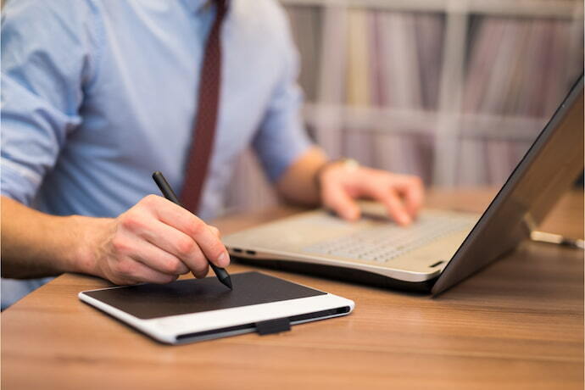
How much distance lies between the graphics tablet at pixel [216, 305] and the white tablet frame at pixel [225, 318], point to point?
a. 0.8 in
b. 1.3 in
b
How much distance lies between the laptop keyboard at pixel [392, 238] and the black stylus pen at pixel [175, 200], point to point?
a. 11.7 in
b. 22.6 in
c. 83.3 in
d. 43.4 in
a
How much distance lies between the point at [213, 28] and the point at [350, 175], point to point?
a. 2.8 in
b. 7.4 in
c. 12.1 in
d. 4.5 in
c
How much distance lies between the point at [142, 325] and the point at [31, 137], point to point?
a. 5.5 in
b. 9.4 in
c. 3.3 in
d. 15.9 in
d
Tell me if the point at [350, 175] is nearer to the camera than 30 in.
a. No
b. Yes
a
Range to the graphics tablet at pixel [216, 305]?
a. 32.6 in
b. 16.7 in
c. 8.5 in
a
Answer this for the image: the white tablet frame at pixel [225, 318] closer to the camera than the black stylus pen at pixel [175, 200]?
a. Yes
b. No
a
